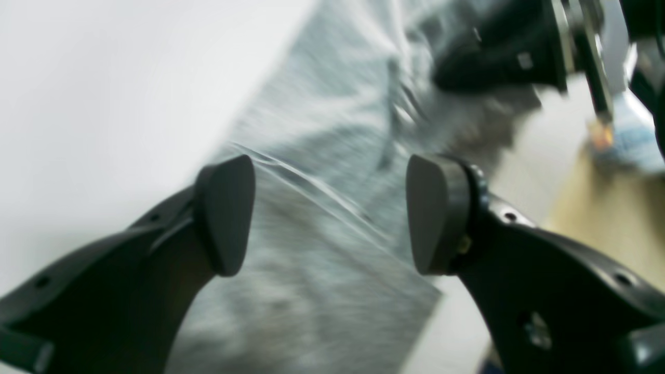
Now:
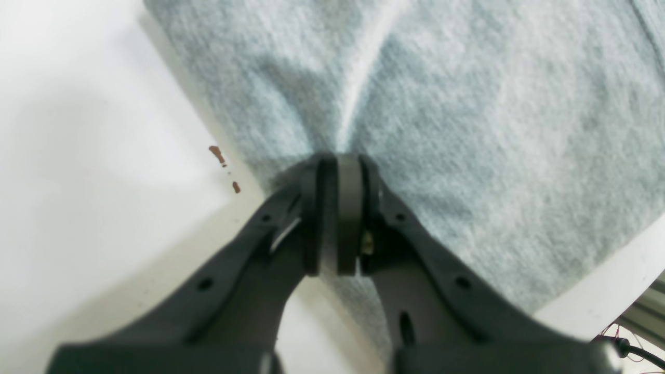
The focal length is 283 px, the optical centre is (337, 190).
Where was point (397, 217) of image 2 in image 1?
on the gripper
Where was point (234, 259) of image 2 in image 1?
on the gripper
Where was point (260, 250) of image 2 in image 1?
on the gripper
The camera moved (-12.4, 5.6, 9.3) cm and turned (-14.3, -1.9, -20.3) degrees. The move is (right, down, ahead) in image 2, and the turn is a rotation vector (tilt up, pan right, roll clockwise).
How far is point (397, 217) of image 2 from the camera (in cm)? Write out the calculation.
Same point in image 1: it moves with the camera, so can't triangulate
Estimated depth ≈ 8.6 cm
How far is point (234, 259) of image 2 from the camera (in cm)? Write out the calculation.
Same point in image 1: it moves with the camera, so can't triangulate
Estimated depth ≈ 6.9 cm
